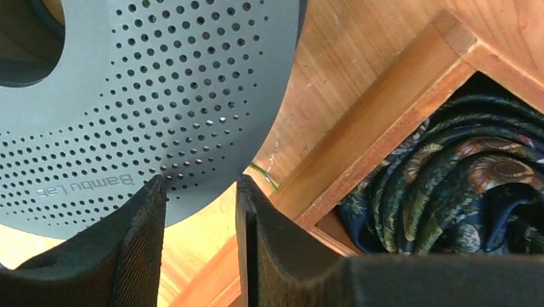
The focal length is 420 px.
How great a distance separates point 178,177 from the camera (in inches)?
5.69

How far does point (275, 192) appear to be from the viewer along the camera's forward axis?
0.219 meters

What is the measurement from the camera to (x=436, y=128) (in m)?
0.148

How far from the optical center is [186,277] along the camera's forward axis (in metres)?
0.270

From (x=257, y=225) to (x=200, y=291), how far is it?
0.510ft

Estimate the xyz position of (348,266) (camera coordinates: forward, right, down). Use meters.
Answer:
(0.035, 0.006, 0.009)

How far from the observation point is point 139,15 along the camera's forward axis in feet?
0.378

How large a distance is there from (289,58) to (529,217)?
96mm

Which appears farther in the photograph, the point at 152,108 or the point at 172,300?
the point at 172,300

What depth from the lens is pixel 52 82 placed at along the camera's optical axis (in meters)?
0.131

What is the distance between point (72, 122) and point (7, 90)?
26 millimetres

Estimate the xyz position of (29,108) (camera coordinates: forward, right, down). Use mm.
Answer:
(137, -86, -16)

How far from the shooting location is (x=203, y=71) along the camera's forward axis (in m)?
0.122

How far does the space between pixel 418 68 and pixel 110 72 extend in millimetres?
107

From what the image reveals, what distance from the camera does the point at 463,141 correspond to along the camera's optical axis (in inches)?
5.66

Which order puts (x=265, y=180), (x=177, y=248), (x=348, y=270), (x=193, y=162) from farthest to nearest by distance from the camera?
(x=177, y=248), (x=265, y=180), (x=193, y=162), (x=348, y=270)

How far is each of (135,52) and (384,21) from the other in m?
0.103

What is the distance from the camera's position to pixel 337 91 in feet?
0.625

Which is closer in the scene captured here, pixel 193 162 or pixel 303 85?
pixel 193 162

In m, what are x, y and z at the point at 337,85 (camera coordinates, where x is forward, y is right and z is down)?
(0.189, 0.028, -0.031)

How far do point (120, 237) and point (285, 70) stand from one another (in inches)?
2.55

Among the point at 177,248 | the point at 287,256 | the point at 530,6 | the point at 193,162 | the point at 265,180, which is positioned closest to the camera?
the point at 287,256

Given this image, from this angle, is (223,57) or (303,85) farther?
(303,85)
